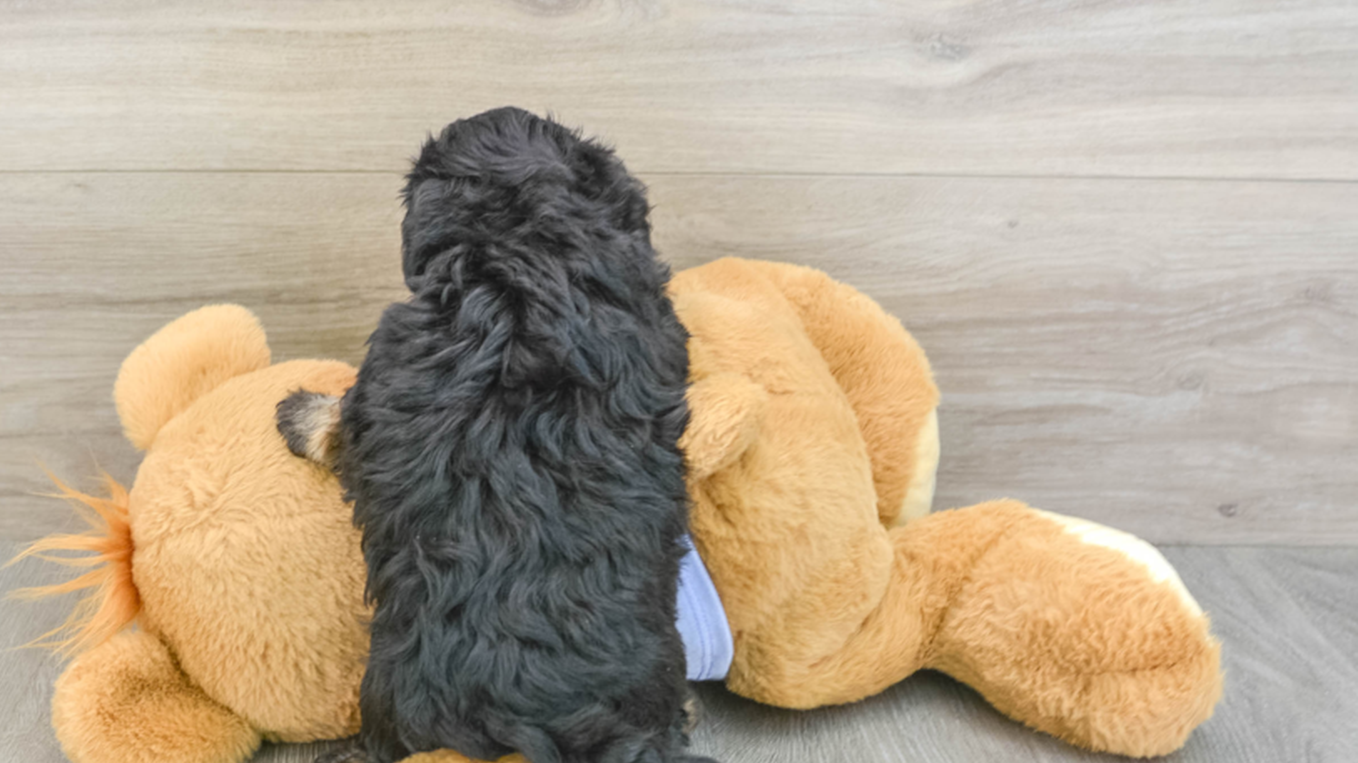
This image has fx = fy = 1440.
At what distance from the camera does the black puppy appear? A rough figure will do.

The camera is 50 cm from the black puppy.

What depth does the camera see the tan teddy bear at? A rough figure will do.

Roughly 56 cm.

